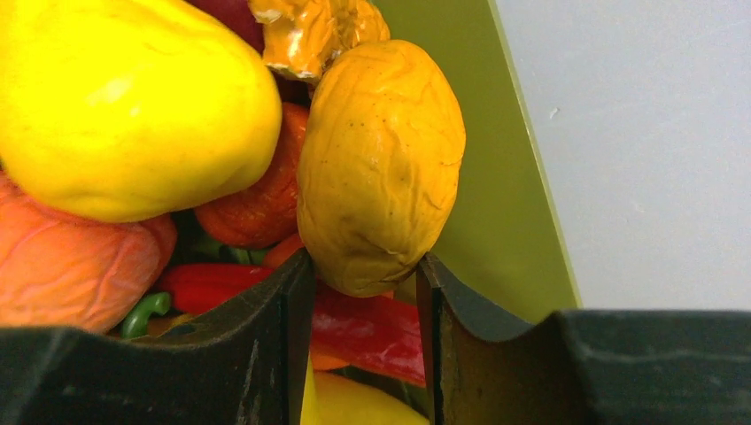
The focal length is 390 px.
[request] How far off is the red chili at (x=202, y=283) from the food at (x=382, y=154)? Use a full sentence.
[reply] The distance from the food at (x=382, y=154) to the red chili at (x=202, y=283) is 92 millimetres.
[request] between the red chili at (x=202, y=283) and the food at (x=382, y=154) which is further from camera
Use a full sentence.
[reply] Comparing the food at (x=382, y=154) and the red chili at (x=202, y=283), the more distant object is the red chili.
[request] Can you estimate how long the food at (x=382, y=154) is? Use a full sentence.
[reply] The longest visible dimension of the food at (x=382, y=154) is 86 millimetres.
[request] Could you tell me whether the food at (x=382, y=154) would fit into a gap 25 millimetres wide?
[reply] No
